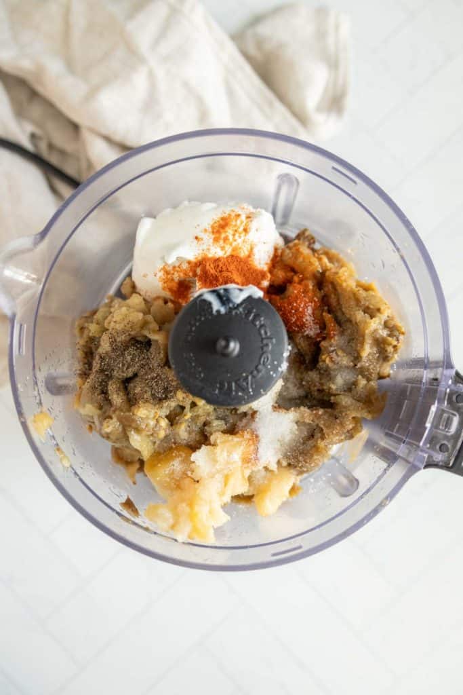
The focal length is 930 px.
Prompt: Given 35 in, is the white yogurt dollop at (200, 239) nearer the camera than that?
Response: Yes.

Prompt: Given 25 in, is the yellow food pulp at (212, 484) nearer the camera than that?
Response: Yes.

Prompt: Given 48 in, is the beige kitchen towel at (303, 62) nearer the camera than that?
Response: Yes.

